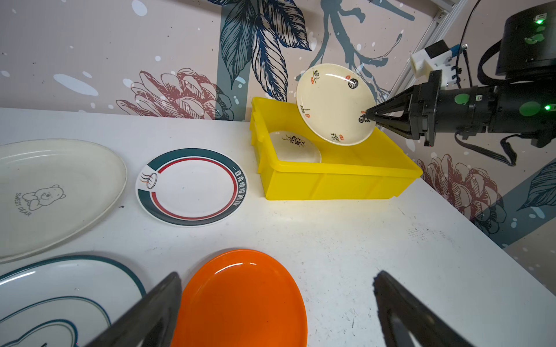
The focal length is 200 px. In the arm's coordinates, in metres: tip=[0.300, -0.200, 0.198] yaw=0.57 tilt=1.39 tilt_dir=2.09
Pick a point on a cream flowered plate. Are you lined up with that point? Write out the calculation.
Cream flowered plate: pixel (296, 146)
Spot straight below the gripper: below the image
Error right in the image ≈ 0.101 m
Error up in the image ≈ 0.397 m
Image right, in the arm's axes = (cos(yaw), sin(yaw)) = (cos(0.57), sin(0.57)) = (0.842, 0.540)
Image up, in the arm's axes = (-sin(yaw), cos(yaw)) = (-0.540, 0.842)
Move = error right × image right + error up × image up = 0.101 × (0.842, 0.540) + 0.397 × (-0.540, 0.842) = (-0.129, 0.389) m
Target = tip + move = (0.300, -0.200) + (-0.129, 0.389) = (0.171, 0.189) m
Length of the move = √((-0.129)² + 0.389²) = 0.410 m
Lined up (within 0.02 m)? 0.410 ≥ 0.02, so no
